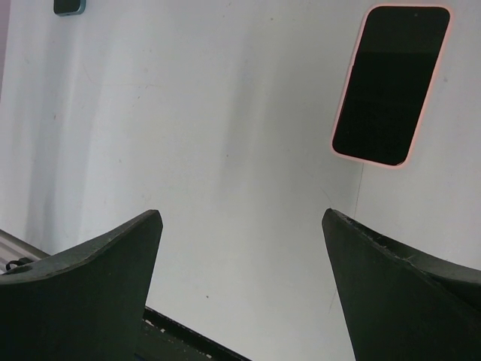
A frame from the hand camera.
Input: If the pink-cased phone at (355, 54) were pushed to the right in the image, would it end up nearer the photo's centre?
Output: no
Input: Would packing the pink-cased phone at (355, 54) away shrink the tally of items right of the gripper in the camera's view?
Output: yes
